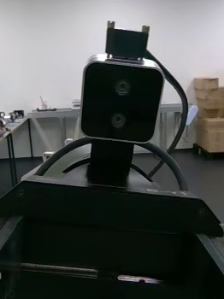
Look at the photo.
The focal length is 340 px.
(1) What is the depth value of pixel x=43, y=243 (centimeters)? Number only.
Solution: 16.4
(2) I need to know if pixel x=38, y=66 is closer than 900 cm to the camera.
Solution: yes
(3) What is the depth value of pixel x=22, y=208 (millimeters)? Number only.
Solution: 161
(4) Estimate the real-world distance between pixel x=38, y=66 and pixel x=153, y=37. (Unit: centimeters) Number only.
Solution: 166.7
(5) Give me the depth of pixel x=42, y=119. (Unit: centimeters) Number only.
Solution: 486.7
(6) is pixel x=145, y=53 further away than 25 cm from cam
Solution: no
